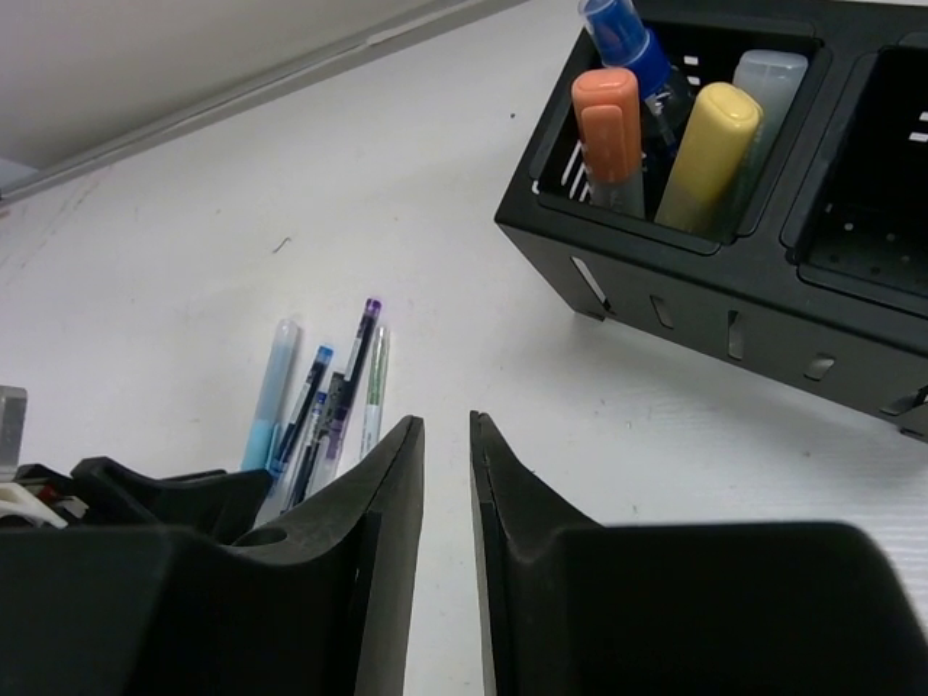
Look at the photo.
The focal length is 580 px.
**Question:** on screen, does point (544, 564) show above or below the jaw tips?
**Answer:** Below.

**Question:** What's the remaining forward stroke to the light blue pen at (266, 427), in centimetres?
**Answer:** ~13.5 centimetres.

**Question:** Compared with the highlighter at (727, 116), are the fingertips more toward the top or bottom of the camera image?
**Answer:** Bottom.

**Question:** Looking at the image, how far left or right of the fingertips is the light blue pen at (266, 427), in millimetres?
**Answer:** Left by 134 millimetres.

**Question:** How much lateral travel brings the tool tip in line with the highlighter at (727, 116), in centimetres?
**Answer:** Right by 9.1 centimetres.

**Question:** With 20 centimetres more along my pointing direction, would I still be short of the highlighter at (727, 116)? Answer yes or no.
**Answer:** No.

